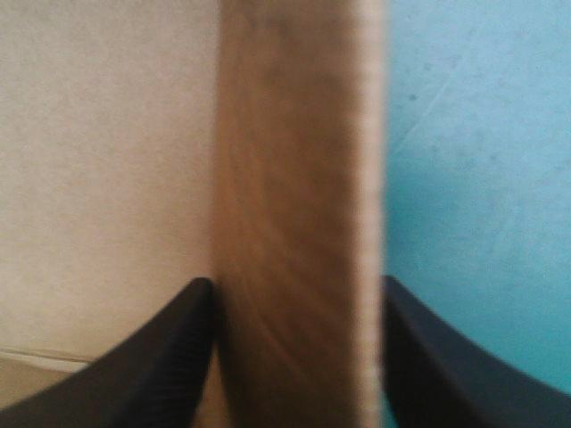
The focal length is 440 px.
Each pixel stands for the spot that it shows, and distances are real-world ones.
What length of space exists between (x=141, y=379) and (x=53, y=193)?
0.337ft

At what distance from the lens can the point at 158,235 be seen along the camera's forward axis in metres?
0.15

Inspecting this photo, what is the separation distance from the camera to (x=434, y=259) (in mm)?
151

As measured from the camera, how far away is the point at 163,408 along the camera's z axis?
80mm

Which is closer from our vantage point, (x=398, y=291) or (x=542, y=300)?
(x=398, y=291)

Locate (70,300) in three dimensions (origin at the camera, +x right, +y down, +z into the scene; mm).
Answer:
(-78, 40, 163)

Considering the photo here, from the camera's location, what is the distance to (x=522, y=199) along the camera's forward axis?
0.470ft

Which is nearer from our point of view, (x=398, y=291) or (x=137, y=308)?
(x=398, y=291)

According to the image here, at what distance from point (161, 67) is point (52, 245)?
7.5 cm

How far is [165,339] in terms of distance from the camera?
0.285ft

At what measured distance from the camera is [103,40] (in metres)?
0.14

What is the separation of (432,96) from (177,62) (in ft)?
0.26

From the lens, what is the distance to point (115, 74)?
0.14 metres

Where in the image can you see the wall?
(294, 179)

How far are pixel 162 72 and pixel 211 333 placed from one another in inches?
3.19

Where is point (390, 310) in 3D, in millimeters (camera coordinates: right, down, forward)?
(24, 27, 102)

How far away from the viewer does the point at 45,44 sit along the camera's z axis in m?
0.14
